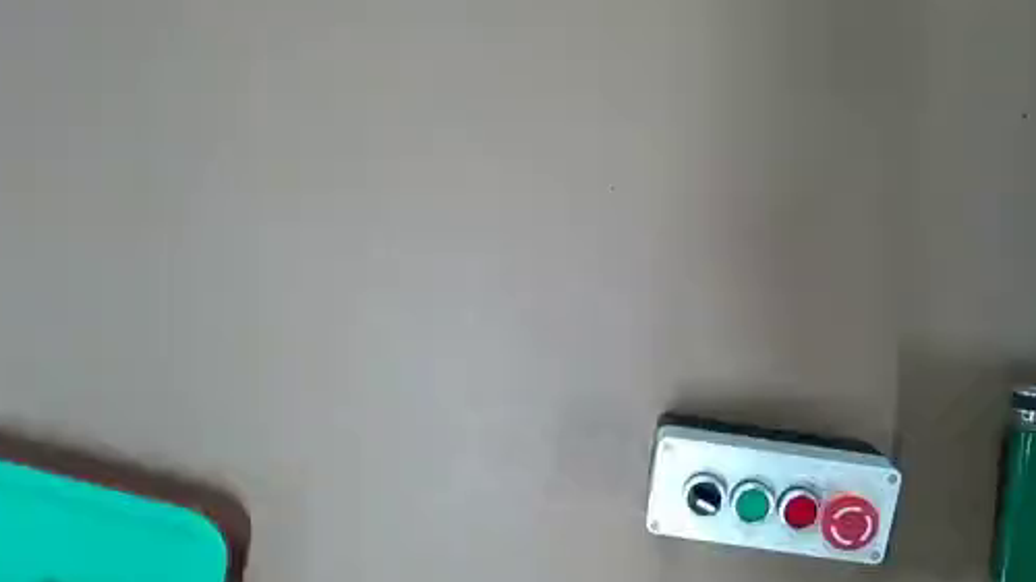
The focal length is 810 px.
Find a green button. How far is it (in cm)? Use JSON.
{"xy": [753, 502], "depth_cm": 54.9}
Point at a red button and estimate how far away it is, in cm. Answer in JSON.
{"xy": [850, 522], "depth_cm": 54.3}
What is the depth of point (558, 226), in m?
0.588
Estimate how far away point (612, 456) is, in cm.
62.3
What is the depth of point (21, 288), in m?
0.597
